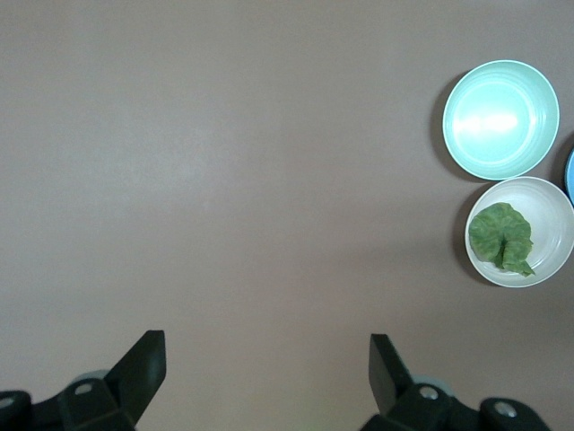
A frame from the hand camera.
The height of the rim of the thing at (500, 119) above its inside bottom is 1.6 cm.
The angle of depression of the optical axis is 84 degrees.
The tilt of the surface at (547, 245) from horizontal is 5 degrees.
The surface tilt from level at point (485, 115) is 1 degree.
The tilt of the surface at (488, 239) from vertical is 84 degrees.
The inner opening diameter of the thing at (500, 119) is 18.5 cm.
